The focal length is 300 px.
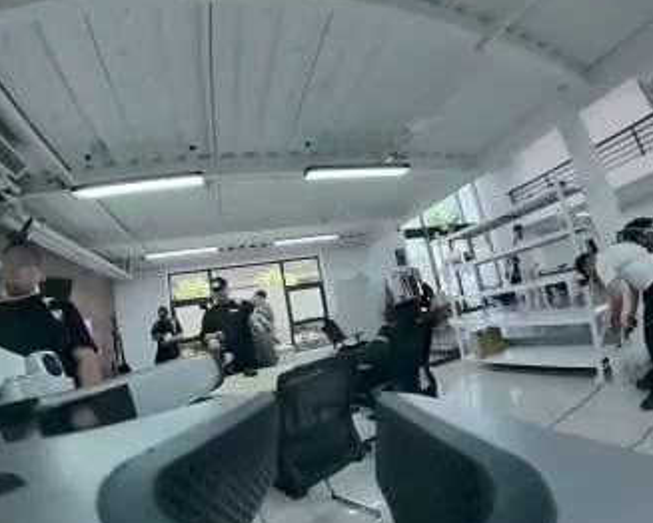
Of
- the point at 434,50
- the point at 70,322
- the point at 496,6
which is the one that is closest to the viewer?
the point at 70,322

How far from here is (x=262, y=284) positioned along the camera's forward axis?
4.640 m

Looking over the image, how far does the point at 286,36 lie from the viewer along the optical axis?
67.41 inches

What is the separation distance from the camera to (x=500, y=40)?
176.8 centimetres

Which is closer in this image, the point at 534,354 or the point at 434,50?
the point at 434,50

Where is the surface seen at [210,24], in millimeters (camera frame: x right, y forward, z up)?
(-729, 1502, 1461)

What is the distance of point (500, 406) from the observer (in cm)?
256.7

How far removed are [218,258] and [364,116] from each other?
9.959 ft

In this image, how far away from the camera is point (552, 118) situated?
105.33 inches

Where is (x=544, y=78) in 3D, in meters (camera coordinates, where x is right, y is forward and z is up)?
(2.175, 2.313, 1.791)

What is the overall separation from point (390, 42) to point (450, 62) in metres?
0.616

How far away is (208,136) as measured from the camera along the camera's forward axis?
2595 mm

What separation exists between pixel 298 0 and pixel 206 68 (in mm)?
859

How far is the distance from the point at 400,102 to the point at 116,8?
235.5cm

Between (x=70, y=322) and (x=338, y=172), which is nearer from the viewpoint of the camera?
(x=70, y=322)

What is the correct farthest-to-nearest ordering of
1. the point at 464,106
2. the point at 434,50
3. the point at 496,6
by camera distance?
1. the point at 464,106
2. the point at 434,50
3. the point at 496,6

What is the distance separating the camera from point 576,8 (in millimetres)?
1494

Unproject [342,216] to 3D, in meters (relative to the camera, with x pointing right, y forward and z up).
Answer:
(0.247, 4.650, 0.696)

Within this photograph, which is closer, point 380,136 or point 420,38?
point 420,38

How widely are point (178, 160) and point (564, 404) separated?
4.298 metres

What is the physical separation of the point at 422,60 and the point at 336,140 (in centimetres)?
123.7

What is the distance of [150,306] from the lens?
4197 mm

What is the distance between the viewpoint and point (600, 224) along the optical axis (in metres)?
2.484
